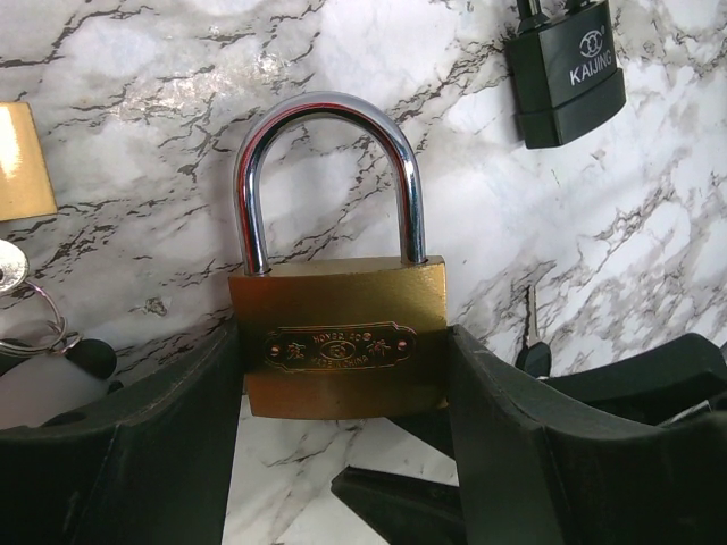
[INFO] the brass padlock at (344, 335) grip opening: 5.5 centimetres
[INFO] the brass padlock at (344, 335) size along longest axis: 9.9 centimetres
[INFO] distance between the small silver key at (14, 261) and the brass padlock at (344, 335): 8.7 centimetres
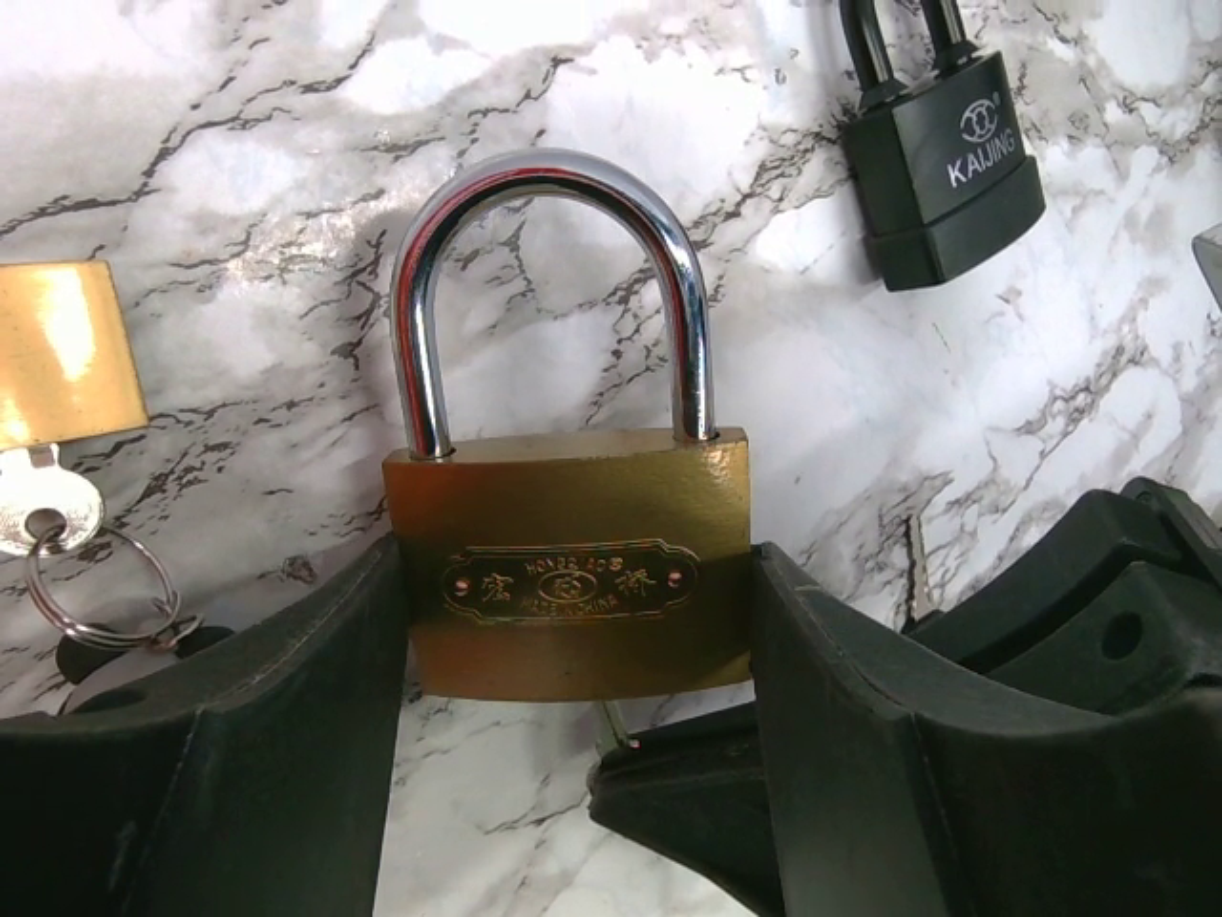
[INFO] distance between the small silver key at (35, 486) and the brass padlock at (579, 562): 8.6 centimetres
